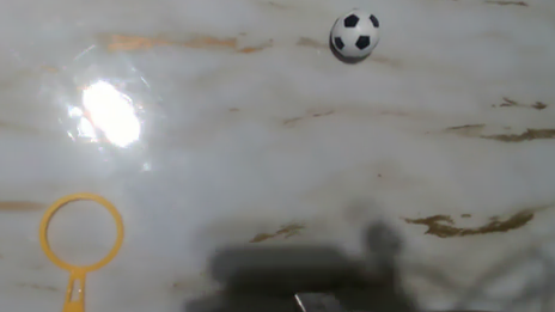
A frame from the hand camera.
2 inches of clearance, enough for the ball? yes
Tell me how far into the scene the ball sits, measured from the camera. Report lengths in inches. 15.7 inches
